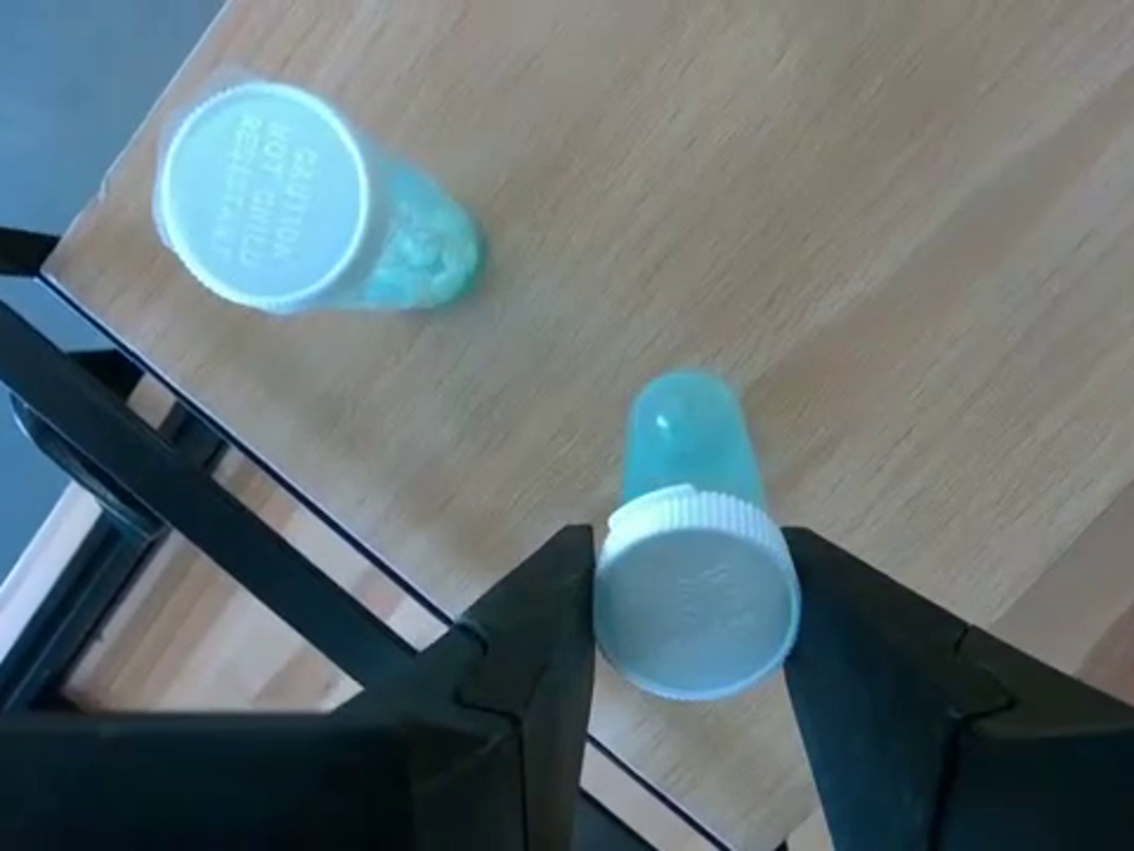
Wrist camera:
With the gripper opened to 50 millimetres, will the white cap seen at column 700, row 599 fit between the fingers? Yes.
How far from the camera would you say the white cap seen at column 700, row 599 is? Approx. 88 millimetres.
